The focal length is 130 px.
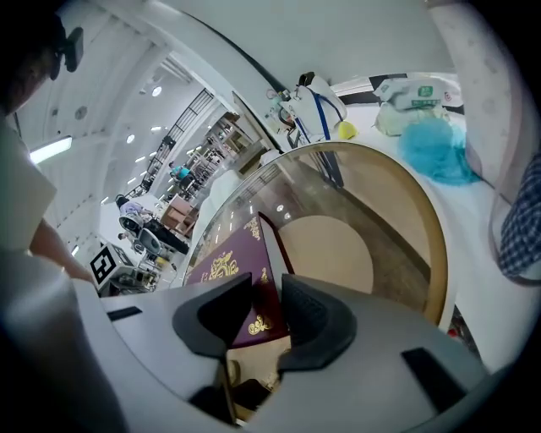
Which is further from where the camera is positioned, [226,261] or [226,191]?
[226,191]

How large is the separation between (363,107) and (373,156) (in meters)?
0.361

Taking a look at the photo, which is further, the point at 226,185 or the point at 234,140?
the point at 234,140

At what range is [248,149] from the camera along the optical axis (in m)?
2.480

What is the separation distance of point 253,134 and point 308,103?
2063 millimetres

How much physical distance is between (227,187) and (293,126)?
584mm

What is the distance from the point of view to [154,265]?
9.969 ft

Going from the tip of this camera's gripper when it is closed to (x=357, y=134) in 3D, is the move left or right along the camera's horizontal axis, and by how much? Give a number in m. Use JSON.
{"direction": "right", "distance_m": 0.262}

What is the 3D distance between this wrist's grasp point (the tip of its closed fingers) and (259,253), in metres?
0.026

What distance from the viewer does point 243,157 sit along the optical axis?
229.0cm

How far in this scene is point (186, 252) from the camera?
2444 millimetres

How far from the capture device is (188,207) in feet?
8.066

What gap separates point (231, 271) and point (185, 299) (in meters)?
0.081

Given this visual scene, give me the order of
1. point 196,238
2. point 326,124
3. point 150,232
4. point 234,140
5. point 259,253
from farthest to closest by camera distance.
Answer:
point 234,140
point 150,232
point 196,238
point 326,124
point 259,253

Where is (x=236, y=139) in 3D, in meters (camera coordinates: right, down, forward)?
(-0.793, -1.744, 2.785)

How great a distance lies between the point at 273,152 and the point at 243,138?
2298 mm

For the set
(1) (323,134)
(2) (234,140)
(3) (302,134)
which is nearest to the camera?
(1) (323,134)

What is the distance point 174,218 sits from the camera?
223.2cm

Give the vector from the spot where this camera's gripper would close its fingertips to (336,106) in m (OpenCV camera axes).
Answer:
(0.223, -0.393, 0.208)

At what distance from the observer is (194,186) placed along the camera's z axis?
11.377 ft

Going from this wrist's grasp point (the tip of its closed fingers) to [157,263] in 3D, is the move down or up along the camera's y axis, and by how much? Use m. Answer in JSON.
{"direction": "down", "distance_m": 1.523}

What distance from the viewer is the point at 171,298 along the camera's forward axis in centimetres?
5.5

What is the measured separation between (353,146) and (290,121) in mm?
691

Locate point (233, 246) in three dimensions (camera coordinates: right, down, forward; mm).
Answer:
(-46, 44, 158)

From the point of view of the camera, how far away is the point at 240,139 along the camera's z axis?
2.782 m

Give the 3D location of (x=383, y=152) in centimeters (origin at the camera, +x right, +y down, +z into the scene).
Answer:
(18.0, -9.4, 15.3)
